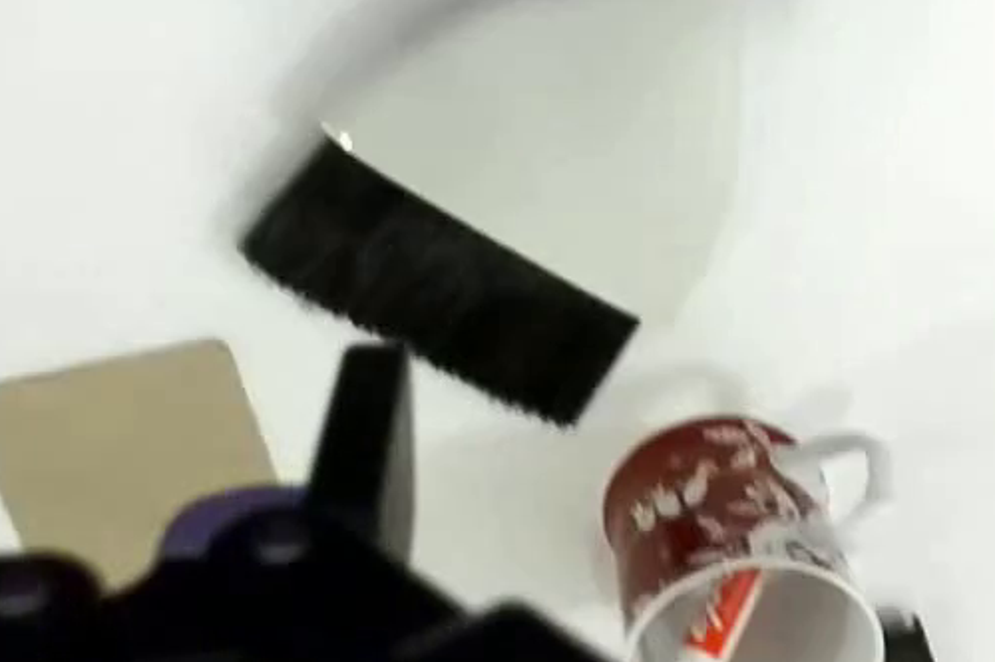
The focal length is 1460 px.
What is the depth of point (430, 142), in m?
0.495
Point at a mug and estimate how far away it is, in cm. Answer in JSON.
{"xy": [723, 503], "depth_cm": 51.9}
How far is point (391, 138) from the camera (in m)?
0.493
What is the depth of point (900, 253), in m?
0.545
